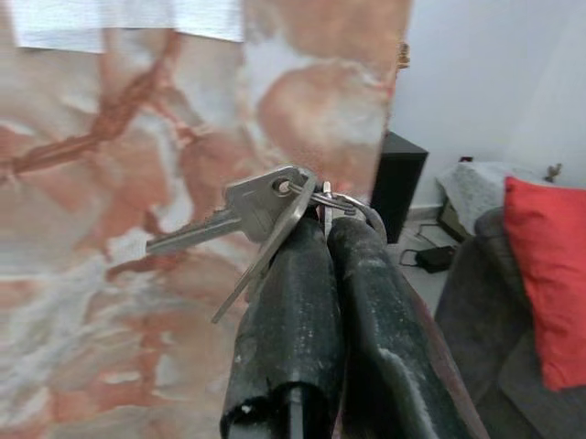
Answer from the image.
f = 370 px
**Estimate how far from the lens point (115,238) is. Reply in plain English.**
Depth: 22.1 centimetres.

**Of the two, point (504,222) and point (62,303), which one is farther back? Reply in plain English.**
Point (504,222) is further.

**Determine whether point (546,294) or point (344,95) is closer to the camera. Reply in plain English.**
Looks like point (344,95).

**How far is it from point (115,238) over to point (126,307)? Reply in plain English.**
roughly 5.5 centimetres

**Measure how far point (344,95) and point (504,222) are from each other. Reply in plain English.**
Around 69.8 centimetres.

